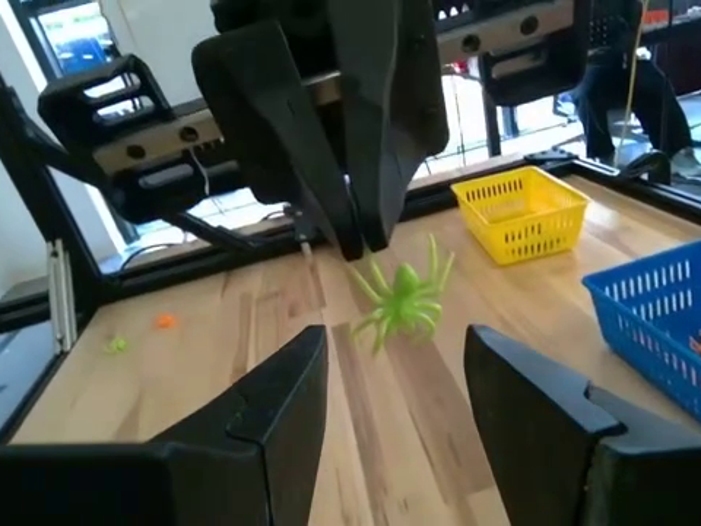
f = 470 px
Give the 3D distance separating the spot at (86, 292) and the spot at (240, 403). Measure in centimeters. 69.2 cm
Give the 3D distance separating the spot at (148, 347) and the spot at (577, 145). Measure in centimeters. 318.3 cm
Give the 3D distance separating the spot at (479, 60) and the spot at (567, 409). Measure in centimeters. 14.6 cm
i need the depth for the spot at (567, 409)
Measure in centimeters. 6.6 cm
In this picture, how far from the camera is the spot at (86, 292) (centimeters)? 66.4 cm
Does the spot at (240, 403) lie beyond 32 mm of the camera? yes
